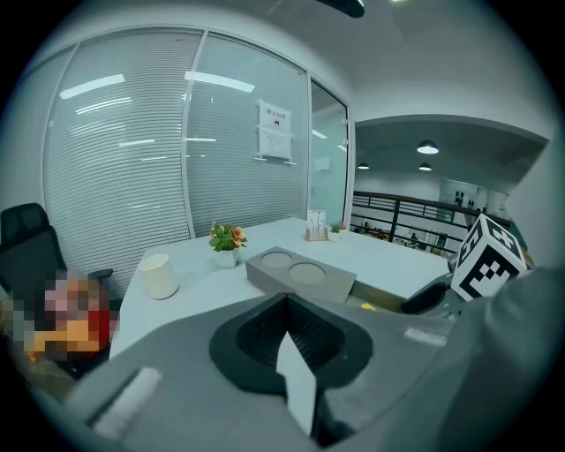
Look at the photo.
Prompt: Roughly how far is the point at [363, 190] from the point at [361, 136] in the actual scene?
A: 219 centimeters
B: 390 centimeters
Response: A: 219 centimeters

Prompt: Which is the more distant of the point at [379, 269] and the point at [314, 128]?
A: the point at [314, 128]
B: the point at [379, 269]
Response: A: the point at [314, 128]

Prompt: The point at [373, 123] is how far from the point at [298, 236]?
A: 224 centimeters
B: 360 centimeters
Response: A: 224 centimeters

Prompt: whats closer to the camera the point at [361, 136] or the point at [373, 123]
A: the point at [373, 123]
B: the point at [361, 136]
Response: A: the point at [373, 123]

